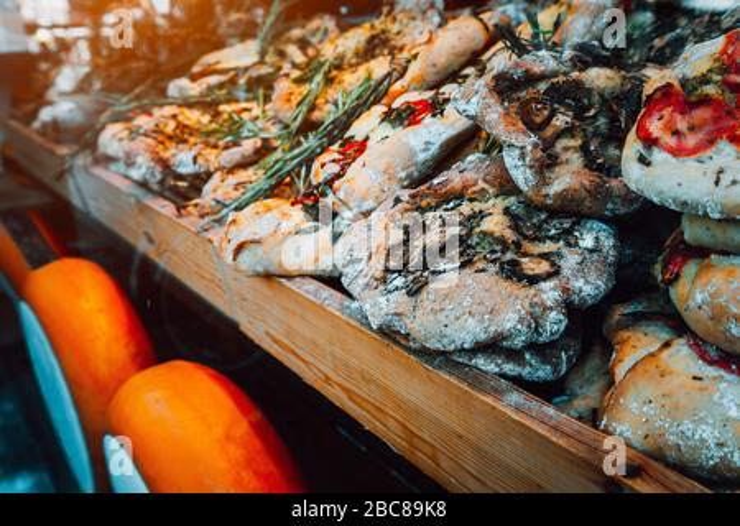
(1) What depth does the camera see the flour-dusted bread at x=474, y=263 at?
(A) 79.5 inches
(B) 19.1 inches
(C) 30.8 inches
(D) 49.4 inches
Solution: (B) 19.1 inches
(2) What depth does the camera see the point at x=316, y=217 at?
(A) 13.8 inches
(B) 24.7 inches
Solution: (B) 24.7 inches
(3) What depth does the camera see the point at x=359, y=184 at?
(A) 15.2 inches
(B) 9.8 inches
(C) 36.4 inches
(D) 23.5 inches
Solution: (D) 23.5 inches
